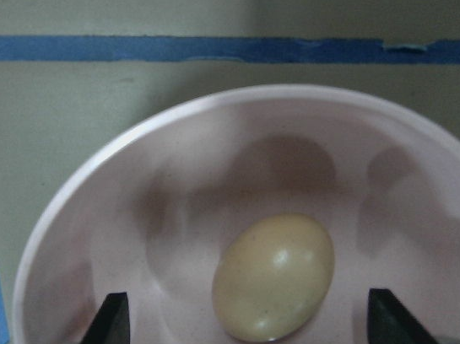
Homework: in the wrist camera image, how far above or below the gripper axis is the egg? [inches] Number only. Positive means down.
-0.6
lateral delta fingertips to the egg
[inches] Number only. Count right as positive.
+0.4
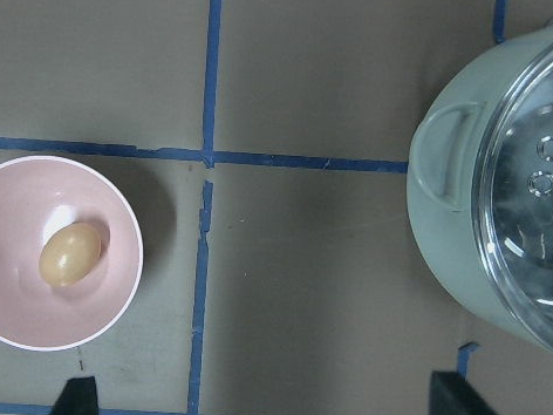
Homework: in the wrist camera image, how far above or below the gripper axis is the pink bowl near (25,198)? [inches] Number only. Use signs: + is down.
-0.9
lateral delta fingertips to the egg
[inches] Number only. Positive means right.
-5.2
